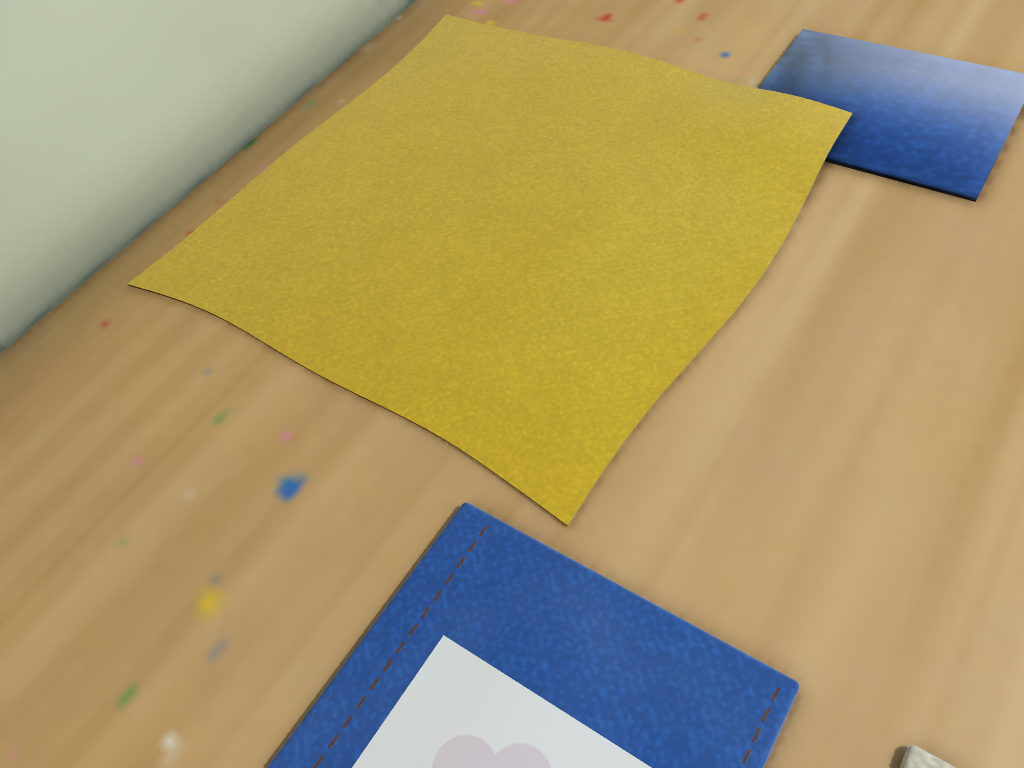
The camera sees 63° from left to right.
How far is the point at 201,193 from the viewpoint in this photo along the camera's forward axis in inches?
16.34

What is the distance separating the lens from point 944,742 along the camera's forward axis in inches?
8.86

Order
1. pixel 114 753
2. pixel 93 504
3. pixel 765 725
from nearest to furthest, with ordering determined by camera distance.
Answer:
pixel 765 725 < pixel 114 753 < pixel 93 504

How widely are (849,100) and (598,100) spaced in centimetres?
11.8

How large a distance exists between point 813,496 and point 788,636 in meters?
0.049

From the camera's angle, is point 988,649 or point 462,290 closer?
point 988,649

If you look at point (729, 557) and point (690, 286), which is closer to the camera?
point (729, 557)

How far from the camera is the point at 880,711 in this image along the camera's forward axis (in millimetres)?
232

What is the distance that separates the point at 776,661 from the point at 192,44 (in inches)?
14.32

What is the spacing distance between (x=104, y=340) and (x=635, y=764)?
0.917ft

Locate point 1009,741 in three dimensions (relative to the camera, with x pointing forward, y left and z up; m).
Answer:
(0.223, -0.134, -0.096)

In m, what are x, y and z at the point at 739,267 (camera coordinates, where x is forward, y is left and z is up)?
(0.335, -0.092, 0.047)

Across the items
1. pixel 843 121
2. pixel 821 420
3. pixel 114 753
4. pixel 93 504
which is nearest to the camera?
pixel 114 753

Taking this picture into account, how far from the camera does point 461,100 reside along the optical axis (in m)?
0.431

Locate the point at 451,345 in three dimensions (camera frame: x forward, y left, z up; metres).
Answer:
(0.331, 0.024, 0.015)

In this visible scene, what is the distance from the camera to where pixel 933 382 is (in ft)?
0.961

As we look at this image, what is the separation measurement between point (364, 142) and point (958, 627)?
13.13 inches

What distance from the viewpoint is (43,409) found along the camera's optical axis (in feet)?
1.123

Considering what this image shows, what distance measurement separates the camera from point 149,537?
0.978 ft

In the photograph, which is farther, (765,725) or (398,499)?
(398,499)

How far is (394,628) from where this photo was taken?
0.261m

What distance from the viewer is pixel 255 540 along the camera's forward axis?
292mm

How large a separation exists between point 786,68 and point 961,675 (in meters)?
0.294
